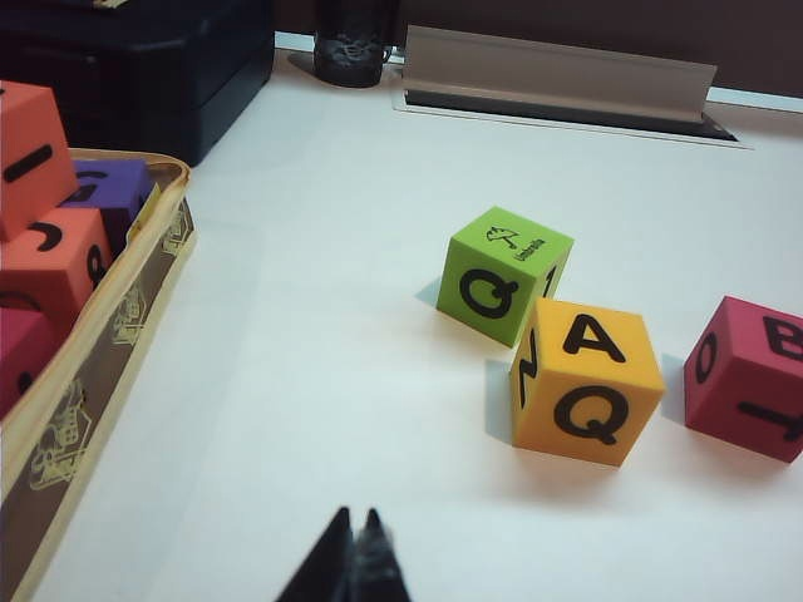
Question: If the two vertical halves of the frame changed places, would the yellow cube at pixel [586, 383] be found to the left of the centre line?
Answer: Yes.

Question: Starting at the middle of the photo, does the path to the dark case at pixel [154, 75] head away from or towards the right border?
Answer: Away from.

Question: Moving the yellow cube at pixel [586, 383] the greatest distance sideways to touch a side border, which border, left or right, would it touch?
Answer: Left.

